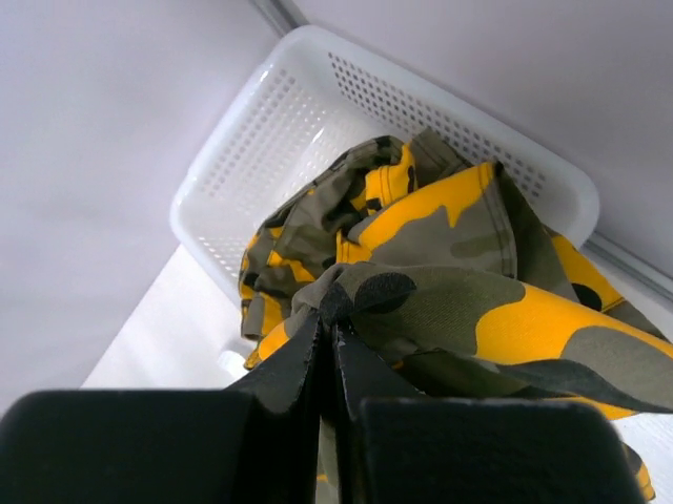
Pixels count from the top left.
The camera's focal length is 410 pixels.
How far does the surface at (444,76) sit from the surface at (310,184)?
Estimated: 14.8 cm.
If you measured from the camera, would the surface at (310,184) or the surface at (54,340) be closer?
I'd say the surface at (310,184).
What distance separates the surface at (282,113) from the camera?
I'd estimate 46.6 cm.
camera to the surface at (583,61) longer than camera to the surface at (444,76)? Reply YES or NO.
NO
Please report the distance between the lens and the surface at (640,81).
It's about 19.8 cm away.
